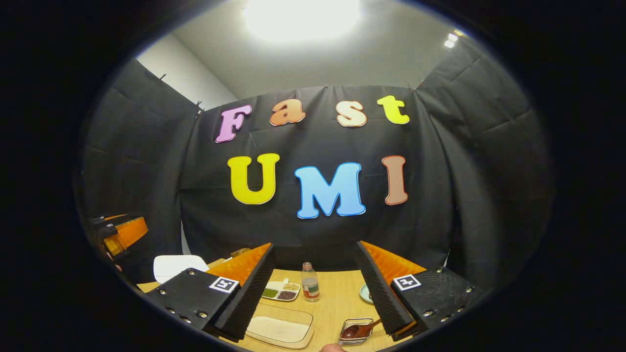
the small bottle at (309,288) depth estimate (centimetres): 42.9
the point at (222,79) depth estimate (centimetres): 198.5
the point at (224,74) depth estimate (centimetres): 185.7
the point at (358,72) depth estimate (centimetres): 188.3
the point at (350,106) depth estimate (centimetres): 96.3
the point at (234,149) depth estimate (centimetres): 94.8
